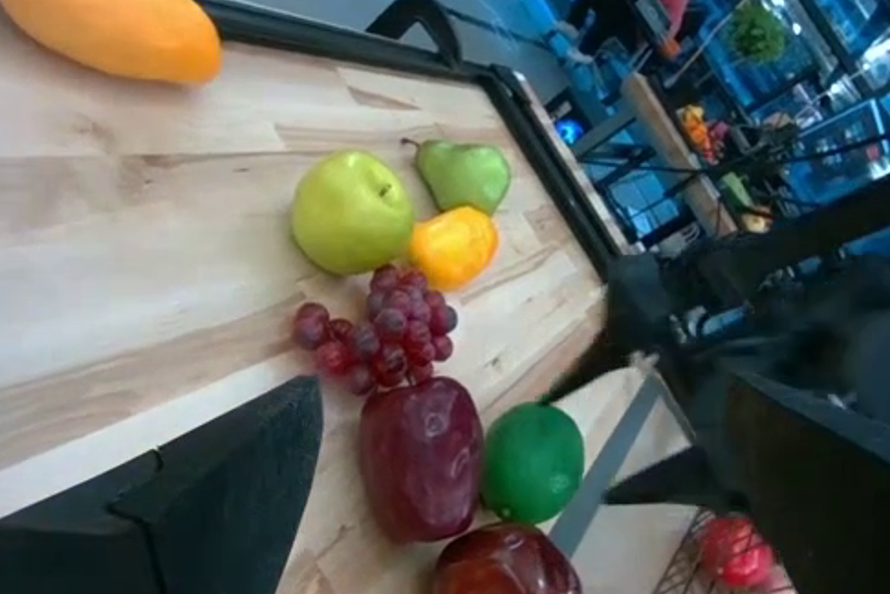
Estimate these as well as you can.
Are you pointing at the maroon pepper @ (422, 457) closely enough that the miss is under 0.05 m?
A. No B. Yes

A

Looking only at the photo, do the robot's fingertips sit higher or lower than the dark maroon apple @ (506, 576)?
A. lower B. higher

B

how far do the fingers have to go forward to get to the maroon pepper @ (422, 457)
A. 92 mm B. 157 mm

B

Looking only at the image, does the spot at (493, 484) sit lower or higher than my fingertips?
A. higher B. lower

B

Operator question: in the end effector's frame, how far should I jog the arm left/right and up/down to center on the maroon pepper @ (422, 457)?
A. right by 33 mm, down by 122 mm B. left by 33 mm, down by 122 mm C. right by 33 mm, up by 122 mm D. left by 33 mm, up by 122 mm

B

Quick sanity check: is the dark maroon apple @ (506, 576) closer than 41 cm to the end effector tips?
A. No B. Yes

B

